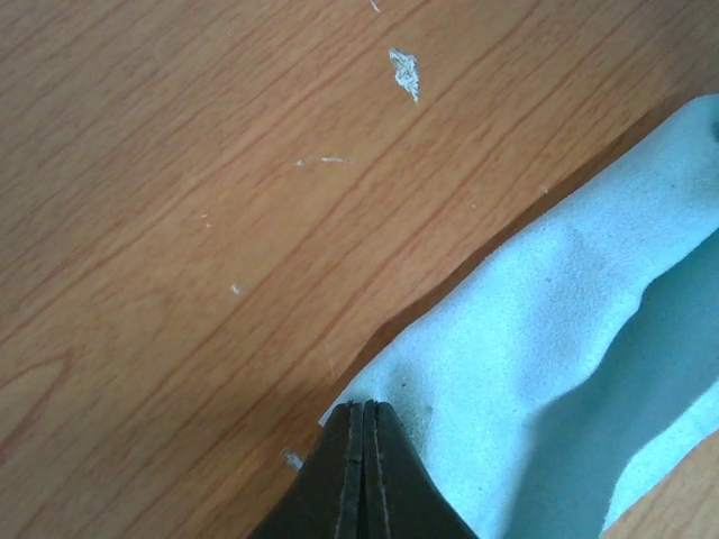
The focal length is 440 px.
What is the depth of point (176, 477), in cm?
9.3
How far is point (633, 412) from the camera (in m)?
0.099
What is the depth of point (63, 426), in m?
0.091
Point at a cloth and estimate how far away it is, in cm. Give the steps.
Pixel: (562, 326)
Edge pixels: (506, 244), (691, 448)
Apparent span = √((691 - 506)² + (448 - 244)²) = 275 px
Actual span ≈ 6.6 cm
Depth = focal length · actual span / apparent span = 440 · 6.6 / 275 = 10.6 cm
